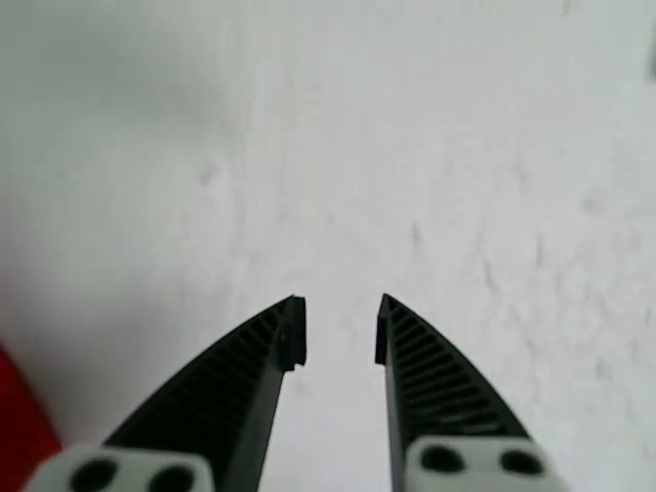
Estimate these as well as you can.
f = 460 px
From the camera's point of view, is pixel (487, 127) more than 4 inches away?
A. No
B. Yes
Answer: B. Yes
For this image, determine the depth of pixel (406, 250).
A. 6 inches
B. 8 inches
Answer: B. 8 inches
How far is pixel (487, 127) to pixel (149, 27)?
A. 18 inches
B. 12 inches
C. 8 inches
D. 6 inches
Answer: D. 6 inches
distance camera pixel (555, 186)
A. 3 inches
B. 5 inches
C. 13 inches
D. 8 inches
Answer: D. 8 inches
So how far away from us is pixel (525, 129) in this picture?
A. 8 inches
B. 5 inches
Answer: A. 8 inches
how far away is pixel (221, 399) from the camera in this shot
A. 2 inches
B. 6 inches
C. 1 inch
D. 4 inches
Answer: D. 4 inches
